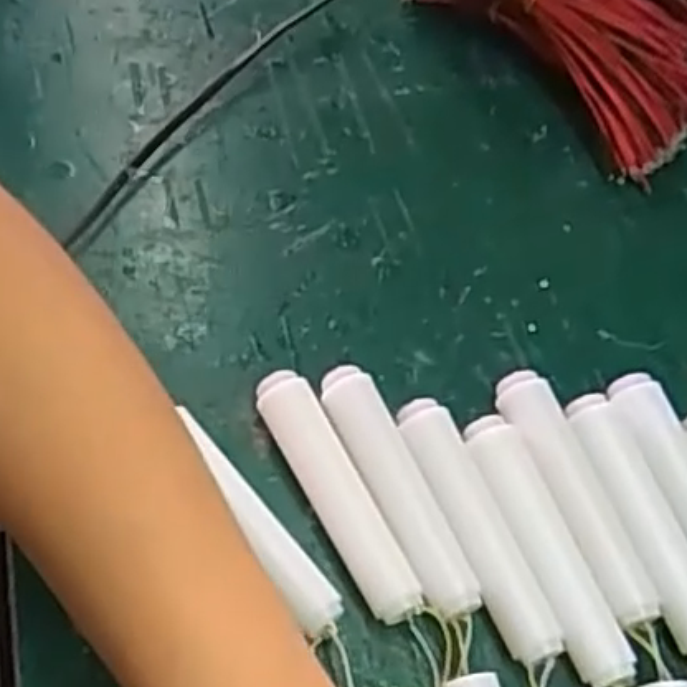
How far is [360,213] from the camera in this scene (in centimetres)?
41.2

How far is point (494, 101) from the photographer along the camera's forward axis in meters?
0.46

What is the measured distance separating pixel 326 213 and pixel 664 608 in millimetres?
195

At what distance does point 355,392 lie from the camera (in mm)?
347

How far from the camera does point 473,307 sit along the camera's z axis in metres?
0.40

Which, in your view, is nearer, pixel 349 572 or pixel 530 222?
pixel 349 572

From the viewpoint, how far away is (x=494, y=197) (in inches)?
16.98

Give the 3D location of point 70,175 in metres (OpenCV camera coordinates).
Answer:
(-0.119, -0.073, 0.411)

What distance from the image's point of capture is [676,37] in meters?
0.44

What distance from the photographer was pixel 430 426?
0.34m

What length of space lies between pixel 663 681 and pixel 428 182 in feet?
0.71

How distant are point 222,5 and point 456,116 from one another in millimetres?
136

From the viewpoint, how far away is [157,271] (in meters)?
0.39

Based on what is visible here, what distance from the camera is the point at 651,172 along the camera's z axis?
43.8 cm

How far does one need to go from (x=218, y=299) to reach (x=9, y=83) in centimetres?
16.7

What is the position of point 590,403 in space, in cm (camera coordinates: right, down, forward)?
(8.5, 2.0, 35.8)

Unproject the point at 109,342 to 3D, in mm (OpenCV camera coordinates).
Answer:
(-67, 0, 273)

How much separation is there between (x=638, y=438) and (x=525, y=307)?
71mm

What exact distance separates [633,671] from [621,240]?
0.18 m
